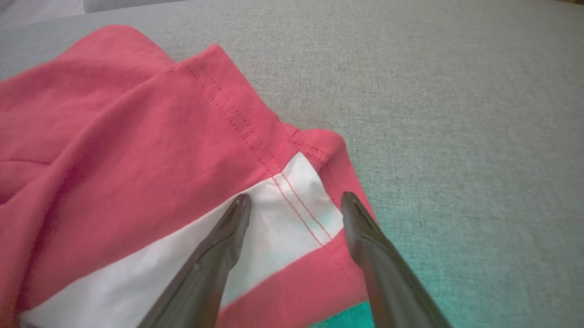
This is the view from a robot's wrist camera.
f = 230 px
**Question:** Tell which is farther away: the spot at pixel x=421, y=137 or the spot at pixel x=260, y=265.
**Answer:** Measured from the camera, the farther of the spot at pixel x=421, y=137 and the spot at pixel x=260, y=265 is the spot at pixel x=421, y=137.

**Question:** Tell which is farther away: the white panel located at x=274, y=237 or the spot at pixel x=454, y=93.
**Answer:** Measured from the camera, the farther of the white panel located at x=274, y=237 and the spot at pixel x=454, y=93 is the spot at pixel x=454, y=93.

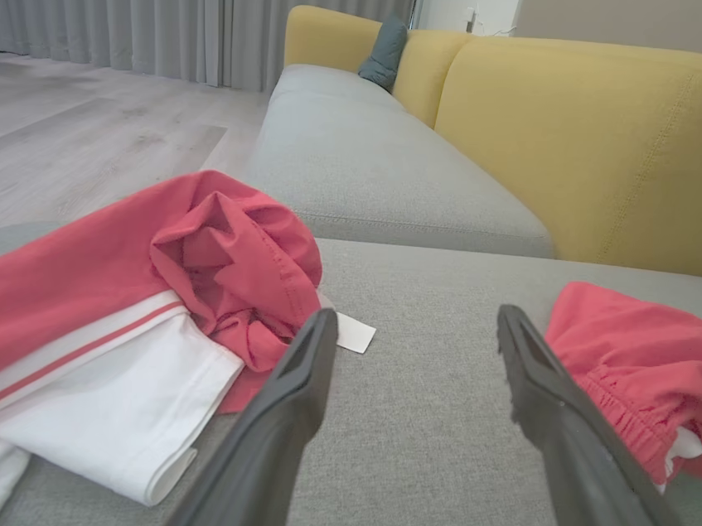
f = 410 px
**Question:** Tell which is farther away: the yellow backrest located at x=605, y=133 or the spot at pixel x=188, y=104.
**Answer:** Measured from the camera, the farther of the yellow backrest located at x=605, y=133 and the spot at pixel x=188, y=104 is the spot at pixel x=188, y=104.

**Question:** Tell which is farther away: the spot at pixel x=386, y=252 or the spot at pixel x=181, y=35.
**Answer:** Measured from the camera, the farther of the spot at pixel x=386, y=252 and the spot at pixel x=181, y=35 is the spot at pixel x=181, y=35.

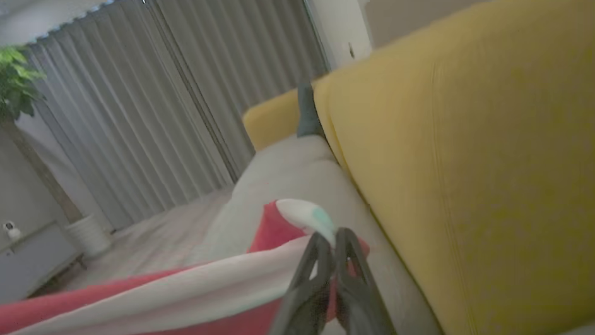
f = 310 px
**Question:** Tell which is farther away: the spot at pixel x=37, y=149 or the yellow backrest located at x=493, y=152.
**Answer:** Measured from the camera, the farther of the spot at pixel x=37, y=149 and the yellow backrest located at x=493, y=152 is the spot at pixel x=37, y=149.

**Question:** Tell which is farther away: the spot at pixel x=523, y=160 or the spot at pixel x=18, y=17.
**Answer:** Measured from the camera, the farther of the spot at pixel x=523, y=160 and the spot at pixel x=18, y=17 is the spot at pixel x=18, y=17.

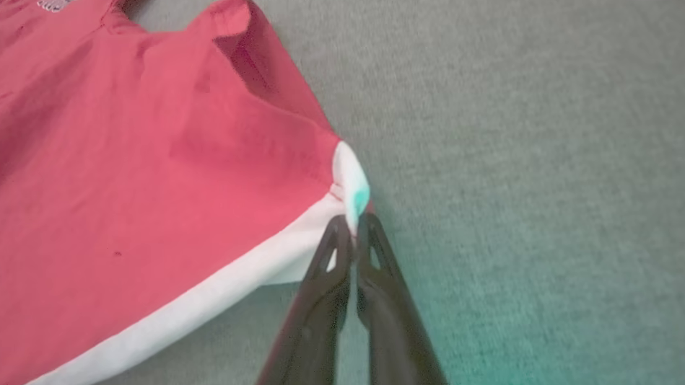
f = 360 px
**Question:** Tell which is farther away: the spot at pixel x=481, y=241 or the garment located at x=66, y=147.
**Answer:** Measured from the camera, the farther of the spot at pixel x=481, y=241 and the garment located at x=66, y=147 is the garment located at x=66, y=147.

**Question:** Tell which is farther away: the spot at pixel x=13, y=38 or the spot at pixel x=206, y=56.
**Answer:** Measured from the camera, the farther of the spot at pixel x=13, y=38 and the spot at pixel x=206, y=56 is the spot at pixel x=13, y=38.

